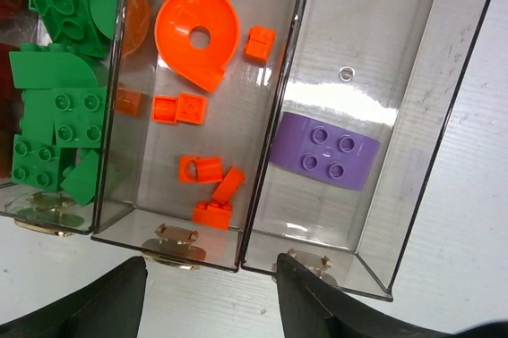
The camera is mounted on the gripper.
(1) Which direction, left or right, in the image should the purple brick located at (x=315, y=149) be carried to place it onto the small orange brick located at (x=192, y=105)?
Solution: left
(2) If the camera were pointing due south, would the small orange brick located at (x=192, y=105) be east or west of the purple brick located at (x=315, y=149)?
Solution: east
